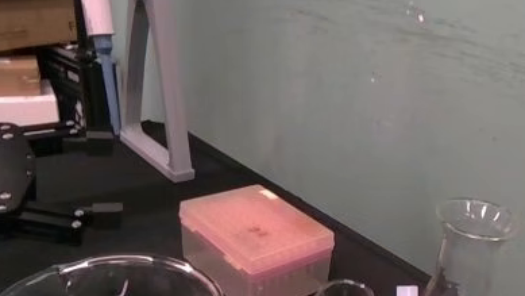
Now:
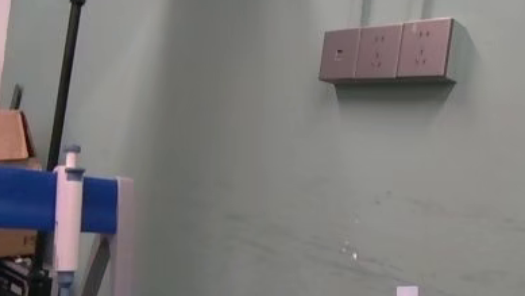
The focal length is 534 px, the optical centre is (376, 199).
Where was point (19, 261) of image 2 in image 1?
[69, 48]
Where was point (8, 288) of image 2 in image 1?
[66, 76]
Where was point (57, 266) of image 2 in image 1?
[91, 30]
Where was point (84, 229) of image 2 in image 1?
out of view
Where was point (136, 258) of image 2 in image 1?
[184, 38]
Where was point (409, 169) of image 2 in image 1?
out of view
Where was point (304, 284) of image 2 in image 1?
[364, 54]
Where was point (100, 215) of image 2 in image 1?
out of view
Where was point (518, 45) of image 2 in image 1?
out of view
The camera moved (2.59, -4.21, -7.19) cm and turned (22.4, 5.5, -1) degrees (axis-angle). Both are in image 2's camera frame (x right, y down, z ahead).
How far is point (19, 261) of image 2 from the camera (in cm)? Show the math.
In image 1: (69, 48)
Lens distortion: small
Without the rotation = (69, 48) rotated by (-22.4, -5.5, 1) degrees = (10, 253)
Disparity in x = 10 − 19 = -9 px, too small to triangulate
Depth ≈ 164.6 cm
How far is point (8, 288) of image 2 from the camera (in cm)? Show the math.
In image 1: (66, 76)
Lens distortion: small
Without the rotation = (66, 76) rotated by (-22.4, -5.5, 1) degrees = (-1, 281)
Disparity in x = -1 − 8 = -9 px, too small to triangulate
Depth ≈ 160.7 cm
